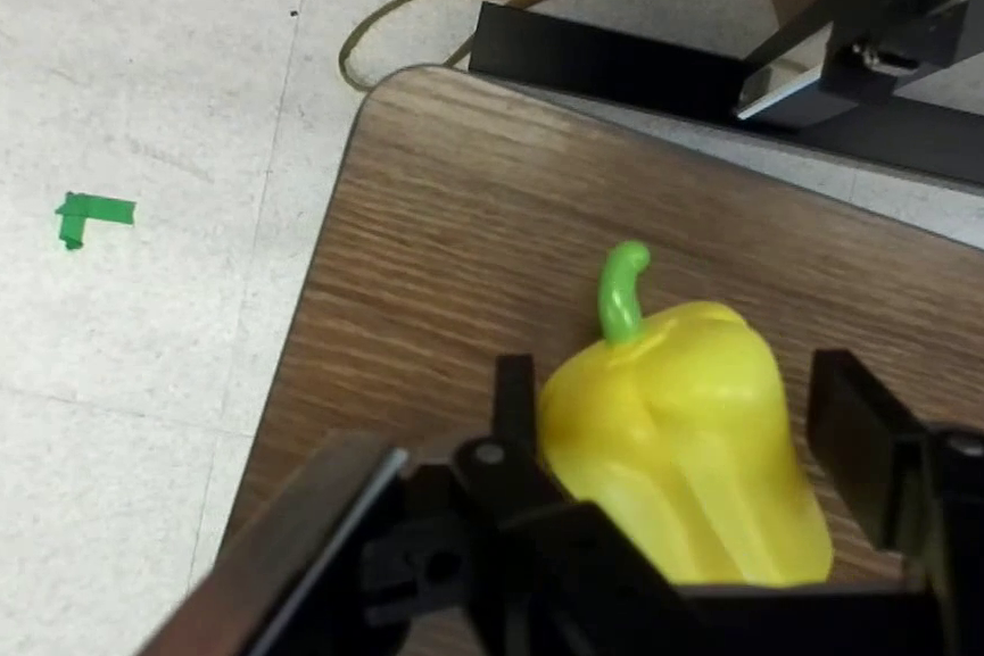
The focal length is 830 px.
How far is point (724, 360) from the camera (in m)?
0.140
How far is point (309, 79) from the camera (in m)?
0.838
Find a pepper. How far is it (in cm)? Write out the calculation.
Location: (666, 448)
Opposite edges: (589, 347), (831, 559)
Span in pixels = sqrt((831 - 589)**2 + (559 - 347)**2) = 322 px
Real span ~ 5.6 cm
Depth = focal length * real span / span in pixels = 830 * 5.6 / 322 = 14.4 cm
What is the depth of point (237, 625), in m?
0.088
